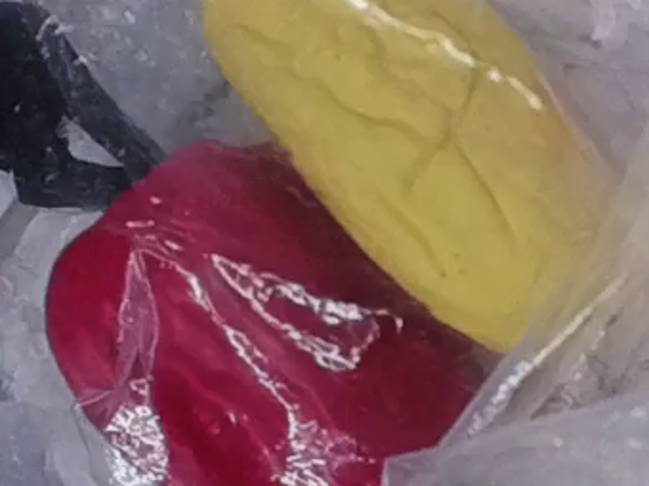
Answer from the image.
| pixel (646, 244) distance from lens (inches) | 4.4 |
| pixel (636, 336) / pixel (331, 199) distance (inches) | 2.4 |
| pixel (636, 336) depth (from camera) (inches) | 4.4 |
